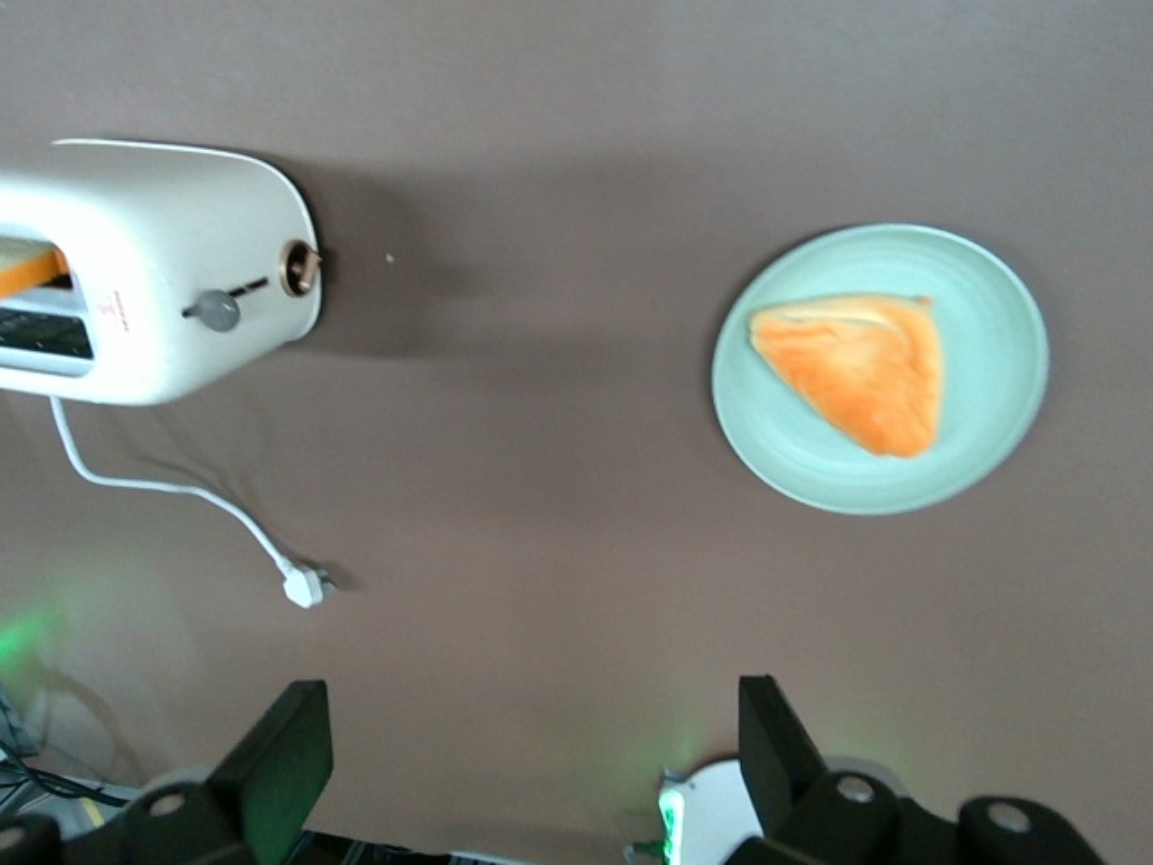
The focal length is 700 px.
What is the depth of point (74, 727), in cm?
89.0
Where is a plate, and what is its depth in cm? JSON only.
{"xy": [991, 325], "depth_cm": 42.4}
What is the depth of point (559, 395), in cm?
52.1
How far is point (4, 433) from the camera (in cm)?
67.2
